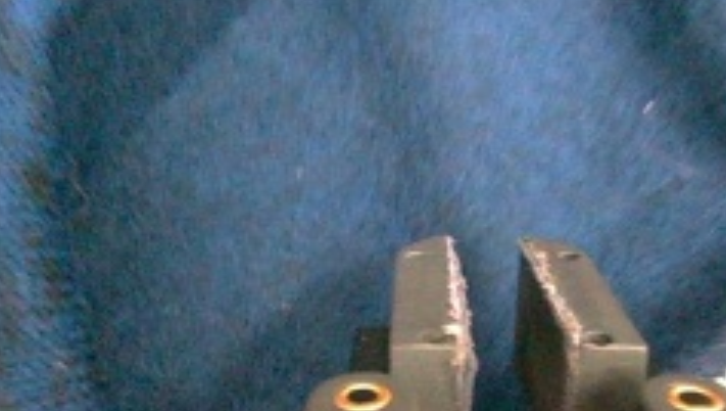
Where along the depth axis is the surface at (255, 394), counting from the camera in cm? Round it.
11 centimeters.

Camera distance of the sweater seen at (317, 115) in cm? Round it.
13 centimeters.

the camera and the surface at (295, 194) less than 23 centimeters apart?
Yes.

